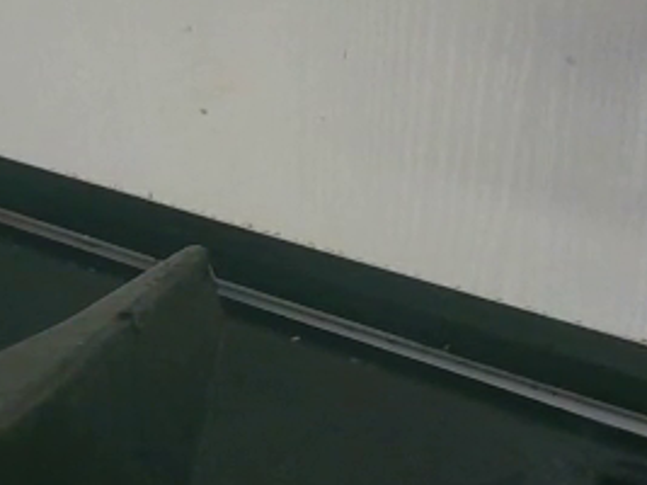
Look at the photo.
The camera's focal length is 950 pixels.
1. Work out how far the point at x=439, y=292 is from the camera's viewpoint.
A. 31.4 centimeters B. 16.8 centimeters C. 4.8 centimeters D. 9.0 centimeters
A
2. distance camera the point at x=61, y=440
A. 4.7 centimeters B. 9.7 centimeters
B
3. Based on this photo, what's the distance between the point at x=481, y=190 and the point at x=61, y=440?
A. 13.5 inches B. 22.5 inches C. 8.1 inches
C
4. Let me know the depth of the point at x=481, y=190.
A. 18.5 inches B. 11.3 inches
B
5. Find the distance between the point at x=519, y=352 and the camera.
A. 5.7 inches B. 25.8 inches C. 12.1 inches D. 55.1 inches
C
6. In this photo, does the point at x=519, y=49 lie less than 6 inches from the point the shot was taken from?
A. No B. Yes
A
